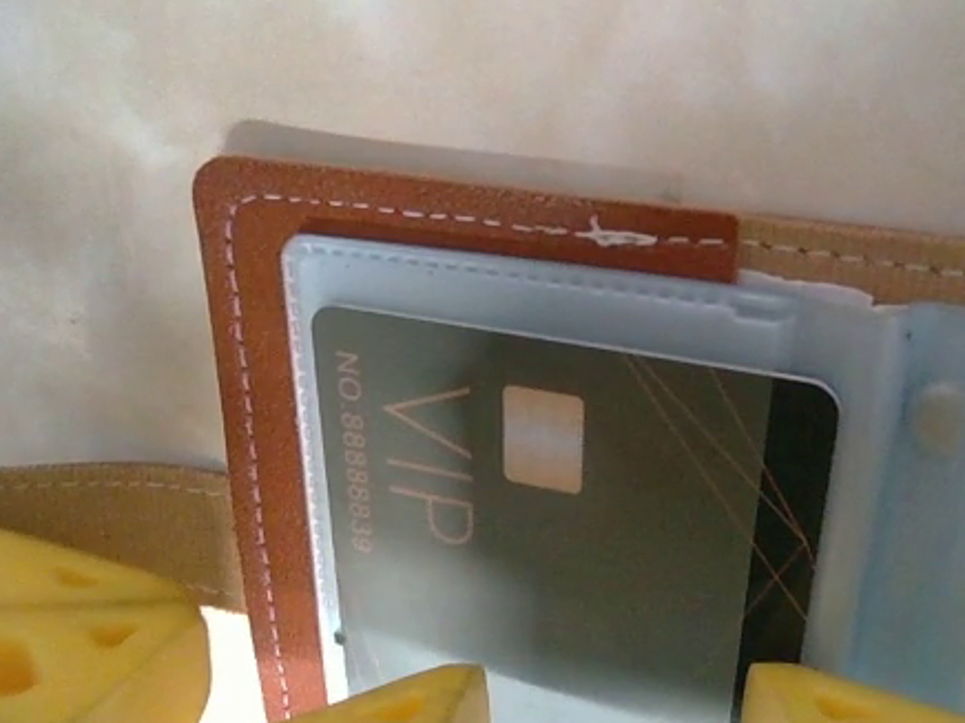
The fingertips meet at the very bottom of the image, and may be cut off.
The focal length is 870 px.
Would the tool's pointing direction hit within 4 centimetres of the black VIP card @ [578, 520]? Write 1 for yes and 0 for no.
1
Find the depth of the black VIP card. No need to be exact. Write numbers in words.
nine centimetres
